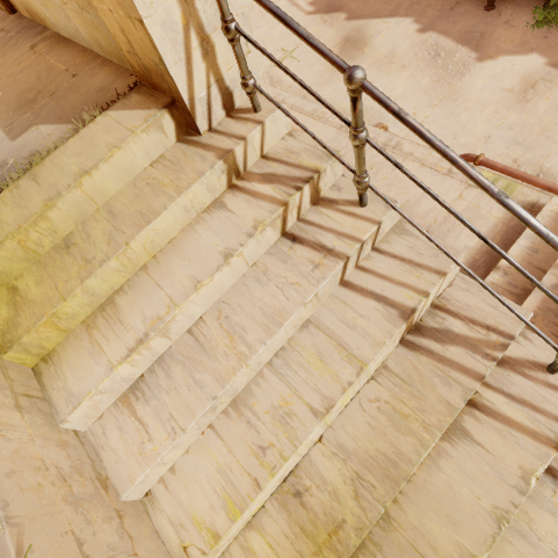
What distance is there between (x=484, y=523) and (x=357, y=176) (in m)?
2.04

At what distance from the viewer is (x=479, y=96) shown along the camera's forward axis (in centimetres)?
847

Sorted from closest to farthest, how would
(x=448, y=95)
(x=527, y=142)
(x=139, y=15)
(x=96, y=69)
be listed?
(x=139, y=15)
(x=96, y=69)
(x=527, y=142)
(x=448, y=95)

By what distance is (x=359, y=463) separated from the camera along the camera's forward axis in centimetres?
225

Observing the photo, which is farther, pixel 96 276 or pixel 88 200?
pixel 88 200

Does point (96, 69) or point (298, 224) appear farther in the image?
point (96, 69)

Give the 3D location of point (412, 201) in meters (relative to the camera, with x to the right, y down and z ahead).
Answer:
(2.06, -1.23, 5.83)

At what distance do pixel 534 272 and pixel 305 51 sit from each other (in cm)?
842

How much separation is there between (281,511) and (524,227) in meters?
4.93

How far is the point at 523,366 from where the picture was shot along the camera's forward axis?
2500 millimetres

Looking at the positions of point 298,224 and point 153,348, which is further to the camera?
point 298,224

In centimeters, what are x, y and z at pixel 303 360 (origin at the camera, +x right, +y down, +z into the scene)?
(14, 49, 233)

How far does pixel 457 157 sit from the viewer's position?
1652mm

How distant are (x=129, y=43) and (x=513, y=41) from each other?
32.7 feet

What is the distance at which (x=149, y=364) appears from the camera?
7.60 ft

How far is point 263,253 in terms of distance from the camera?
2.52m

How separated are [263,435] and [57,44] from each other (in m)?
4.34

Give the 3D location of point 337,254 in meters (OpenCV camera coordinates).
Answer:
(0.36, -0.16, 2.39)

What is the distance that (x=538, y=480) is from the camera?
2.42 m

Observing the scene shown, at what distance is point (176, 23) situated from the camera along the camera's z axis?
1985 millimetres

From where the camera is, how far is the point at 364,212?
8.16ft

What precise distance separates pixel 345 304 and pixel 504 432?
1168mm

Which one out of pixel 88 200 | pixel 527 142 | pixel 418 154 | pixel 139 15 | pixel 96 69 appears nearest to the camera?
pixel 139 15
